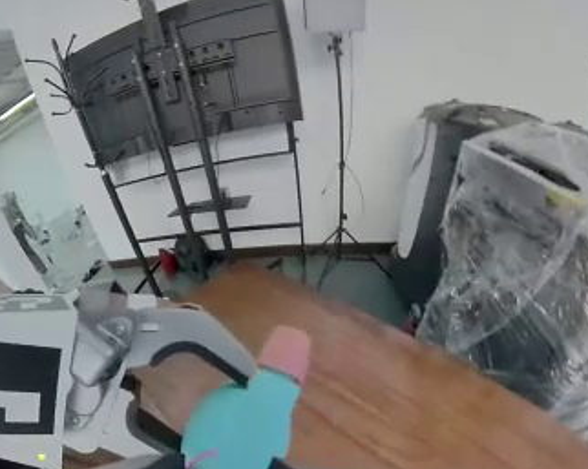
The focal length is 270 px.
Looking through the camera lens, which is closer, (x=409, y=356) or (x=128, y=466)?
(x=128, y=466)

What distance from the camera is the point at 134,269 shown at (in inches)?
83.91

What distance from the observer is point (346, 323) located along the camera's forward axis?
19.68 inches

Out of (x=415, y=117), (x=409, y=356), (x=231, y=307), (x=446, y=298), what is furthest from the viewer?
(x=415, y=117)

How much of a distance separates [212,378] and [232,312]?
15.4 centimetres

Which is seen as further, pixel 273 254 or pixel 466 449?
pixel 273 254

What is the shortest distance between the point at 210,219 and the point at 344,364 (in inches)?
56.47

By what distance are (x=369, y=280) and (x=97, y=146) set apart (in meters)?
1.729

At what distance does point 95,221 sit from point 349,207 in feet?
6.170

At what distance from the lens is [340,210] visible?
1634 mm

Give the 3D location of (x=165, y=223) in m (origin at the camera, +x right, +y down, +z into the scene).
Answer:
(-0.843, -0.105, 1.746)

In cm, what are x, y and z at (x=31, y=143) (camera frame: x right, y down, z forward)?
(-320.7, -146.0, 267.2)

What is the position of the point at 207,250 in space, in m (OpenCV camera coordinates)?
(-0.592, 0.099, 1.865)

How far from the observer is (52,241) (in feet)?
9.171

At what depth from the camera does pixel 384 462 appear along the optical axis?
0.275 m

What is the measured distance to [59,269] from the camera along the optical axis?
244.8cm

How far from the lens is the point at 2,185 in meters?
2.810

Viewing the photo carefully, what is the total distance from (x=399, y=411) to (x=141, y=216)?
1846 millimetres

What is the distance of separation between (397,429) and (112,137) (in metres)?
1.686

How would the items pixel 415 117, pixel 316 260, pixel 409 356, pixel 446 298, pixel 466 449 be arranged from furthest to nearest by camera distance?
1. pixel 316 260
2. pixel 415 117
3. pixel 446 298
4. pixel 409 356
5. pixel 466 449

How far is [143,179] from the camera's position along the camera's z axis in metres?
1.559

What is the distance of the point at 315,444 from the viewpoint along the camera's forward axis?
0.299m

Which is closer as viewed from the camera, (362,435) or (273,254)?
(362,435)
